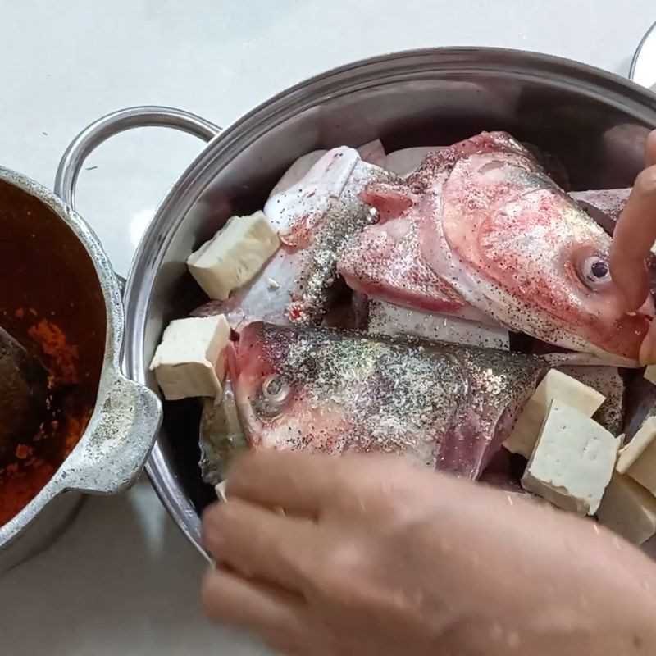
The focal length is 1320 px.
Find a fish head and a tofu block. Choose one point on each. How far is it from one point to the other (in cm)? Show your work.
Fish head: pixel (538, 256), depth ≈ 60.3 cm
Tofu block: pixel (571, 460), depth ≈ 57.1 cm
Gap across the image ≈ 9.1 cm
Depth gap = 60.3 - 57.1 = 3.2 cm
Straight-line distance = √(gap across the image² + depth gap²) = √(9.1² + 3.2²) = 9.6 cm
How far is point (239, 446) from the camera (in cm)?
60.2
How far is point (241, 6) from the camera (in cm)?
74.6
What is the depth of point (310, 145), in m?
0.658
